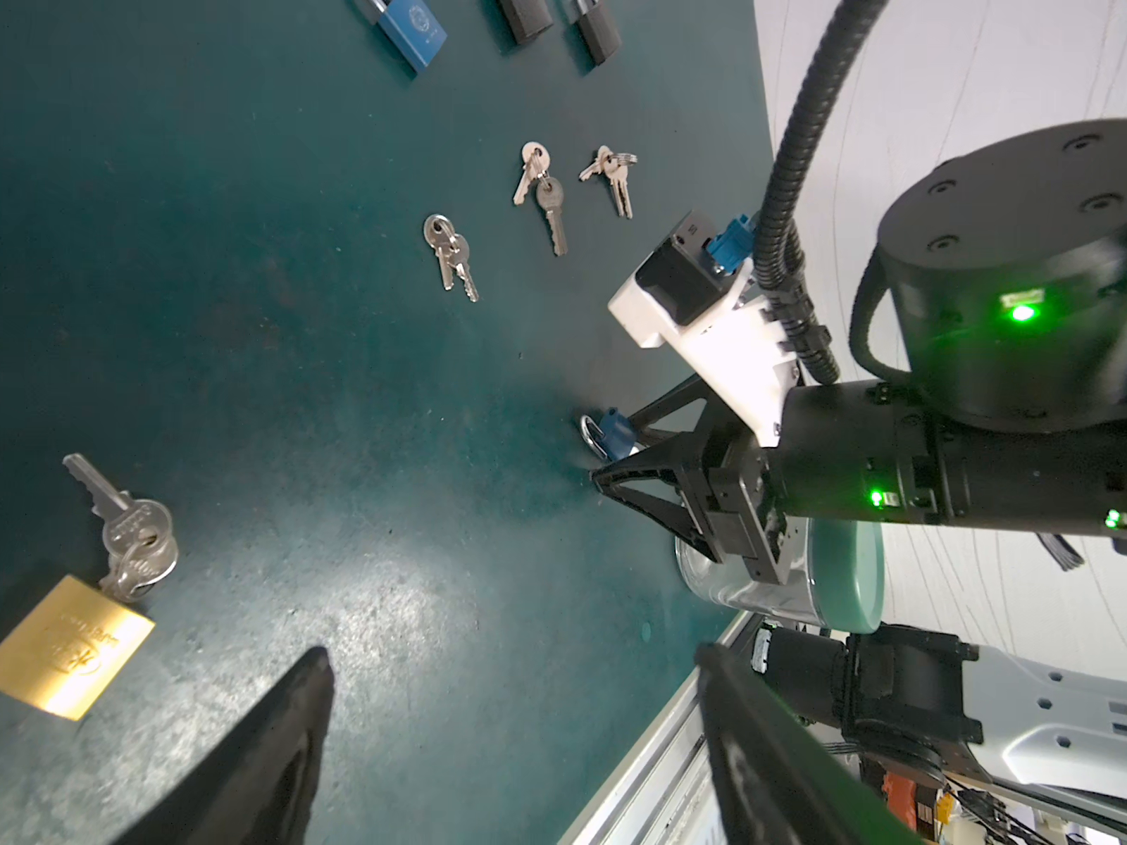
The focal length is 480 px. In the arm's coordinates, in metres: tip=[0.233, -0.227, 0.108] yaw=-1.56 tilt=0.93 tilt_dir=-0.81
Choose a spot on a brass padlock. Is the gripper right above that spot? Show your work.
Brass padlock: pixel (65, 649)
Spot straight below the gripper: (302, 585)
Gap right in the picture ~ -0.061 m
Gap up in the picture ~ -0.002 m
Picture right, in the arm's axes = (cos(yaw), sin(yaw)) = (cos(-1.56), sin(-1.56)) = (0.011, -1.000)
Picture up, in the arm's axes = (-sin(yaw), cos(yaw)) = (1.000, 0.011)
Move = gap right * picture right + gap up * picture up = -0.061 * (0.011, -1.000) + (-0.002) * (1.000, 0.011) = (-0.003, 0.061) m
New position = tip + move = (0.233, -0.227) + (-0.003, 0.061) = (0.230, -0.166) m
Length of the move = sqrt((-0.003)**2 + 0.061**2) = 0.061 m
Lined up (within 0.02 m)? 0.061 >= 0.02, so no
